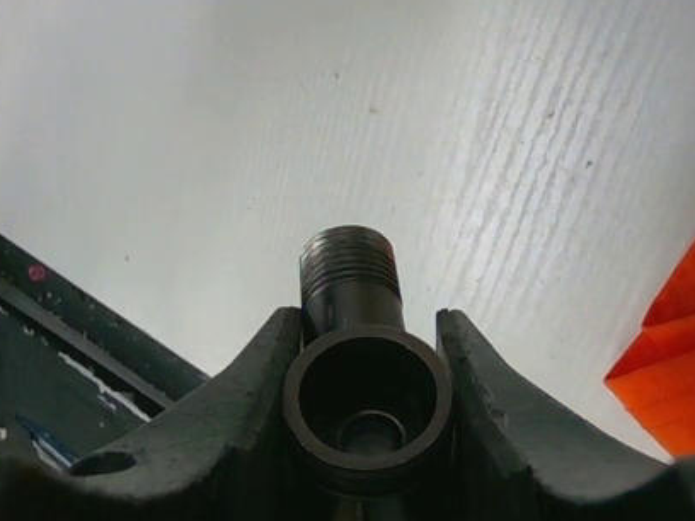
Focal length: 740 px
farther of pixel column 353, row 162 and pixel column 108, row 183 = Pixel column 108, row 183.
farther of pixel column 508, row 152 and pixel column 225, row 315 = Pixel column 225, row 315.
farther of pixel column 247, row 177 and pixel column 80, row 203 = Pixel column 80, row 203.
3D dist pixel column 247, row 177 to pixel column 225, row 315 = 0.068 m.
